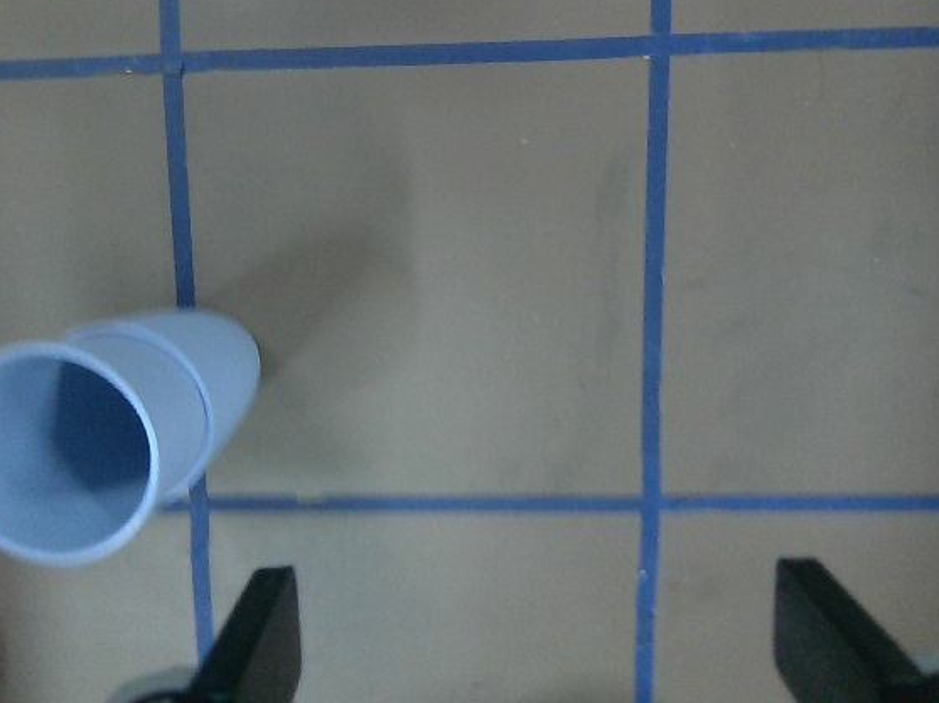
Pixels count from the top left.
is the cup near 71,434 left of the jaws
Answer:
yes
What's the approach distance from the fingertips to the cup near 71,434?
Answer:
176 mm
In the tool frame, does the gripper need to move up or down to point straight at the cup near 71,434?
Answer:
down
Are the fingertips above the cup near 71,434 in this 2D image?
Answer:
no
